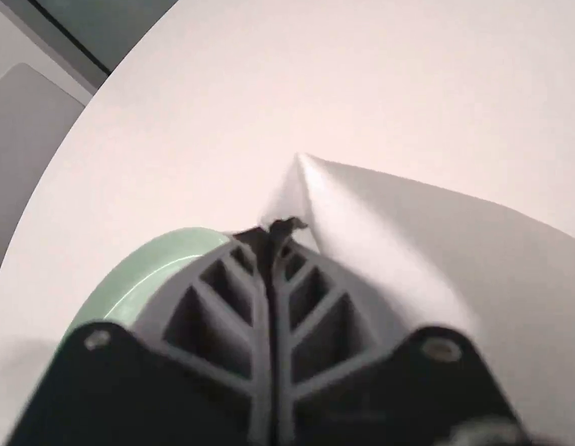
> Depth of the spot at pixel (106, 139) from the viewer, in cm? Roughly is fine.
61
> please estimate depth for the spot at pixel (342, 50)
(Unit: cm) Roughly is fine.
42
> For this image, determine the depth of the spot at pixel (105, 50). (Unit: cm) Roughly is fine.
132
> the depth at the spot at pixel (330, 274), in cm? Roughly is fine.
10
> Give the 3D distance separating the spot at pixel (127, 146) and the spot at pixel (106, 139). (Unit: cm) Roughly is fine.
7
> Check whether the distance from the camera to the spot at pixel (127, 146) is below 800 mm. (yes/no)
Yes.
